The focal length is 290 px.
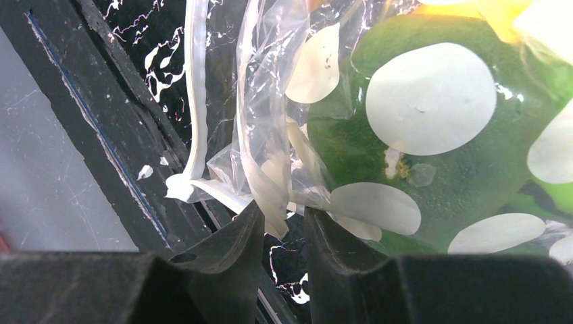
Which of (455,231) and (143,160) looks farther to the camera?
(143,160)

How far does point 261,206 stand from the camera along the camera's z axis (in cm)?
13.6

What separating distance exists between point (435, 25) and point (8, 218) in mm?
684

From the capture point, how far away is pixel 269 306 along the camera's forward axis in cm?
28.4

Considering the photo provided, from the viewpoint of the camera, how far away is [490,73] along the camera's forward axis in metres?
0.094

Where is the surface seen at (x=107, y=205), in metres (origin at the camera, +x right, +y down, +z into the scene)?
(-0.221, 0.050, 0.358)

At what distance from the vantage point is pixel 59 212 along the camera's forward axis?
0.417 m

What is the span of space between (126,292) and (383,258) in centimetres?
6.3

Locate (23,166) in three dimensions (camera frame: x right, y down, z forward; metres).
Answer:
(-0.392, 0.002, 0.432)

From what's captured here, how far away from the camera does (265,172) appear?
13.4 cm

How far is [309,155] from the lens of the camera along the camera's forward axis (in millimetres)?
127

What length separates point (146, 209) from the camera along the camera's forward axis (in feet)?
1.076

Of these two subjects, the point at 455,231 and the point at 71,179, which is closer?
the point at 455,231

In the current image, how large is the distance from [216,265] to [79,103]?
14.26 inches

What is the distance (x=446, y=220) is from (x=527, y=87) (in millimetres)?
53

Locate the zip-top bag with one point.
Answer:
(270, 135)

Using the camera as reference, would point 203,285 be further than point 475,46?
No

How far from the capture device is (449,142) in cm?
10.3
